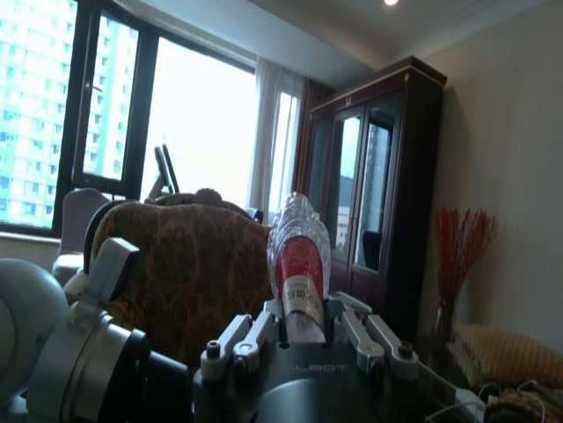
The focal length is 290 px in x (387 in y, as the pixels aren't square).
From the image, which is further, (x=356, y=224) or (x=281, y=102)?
(x=281, y=102)

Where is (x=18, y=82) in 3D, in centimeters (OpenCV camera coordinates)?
(-240.8, -88.9, 256.4)

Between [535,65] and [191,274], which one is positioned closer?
[191,274]

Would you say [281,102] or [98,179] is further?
[281,102]

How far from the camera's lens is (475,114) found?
84.46 inches

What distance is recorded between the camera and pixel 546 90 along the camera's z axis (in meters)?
1.771

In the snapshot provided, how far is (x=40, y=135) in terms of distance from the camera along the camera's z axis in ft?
8.734

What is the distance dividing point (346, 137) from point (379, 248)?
3.223 ft

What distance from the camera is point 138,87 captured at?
3.047 m

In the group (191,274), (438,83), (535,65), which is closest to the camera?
(191,274)

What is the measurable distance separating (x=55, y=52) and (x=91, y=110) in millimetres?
452

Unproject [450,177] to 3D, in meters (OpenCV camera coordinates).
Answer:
(1.323, -0.221, 2.272)

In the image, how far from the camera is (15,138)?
2585 mm

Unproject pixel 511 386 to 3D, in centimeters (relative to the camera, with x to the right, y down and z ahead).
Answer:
(102.6, 58.5, 128.7)

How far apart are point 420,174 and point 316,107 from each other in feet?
5.121

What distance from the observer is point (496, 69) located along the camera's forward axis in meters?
2.049

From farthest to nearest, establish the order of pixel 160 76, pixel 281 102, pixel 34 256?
1. pixel 281 102
2. pixel 160 76
3. pixel 34 256

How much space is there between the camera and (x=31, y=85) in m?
2.605

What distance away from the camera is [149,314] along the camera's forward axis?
1.215 meters

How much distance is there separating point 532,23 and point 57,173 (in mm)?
3979

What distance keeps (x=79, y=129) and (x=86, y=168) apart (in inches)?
11.59

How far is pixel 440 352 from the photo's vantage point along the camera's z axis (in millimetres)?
1821

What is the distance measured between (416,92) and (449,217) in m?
0.788
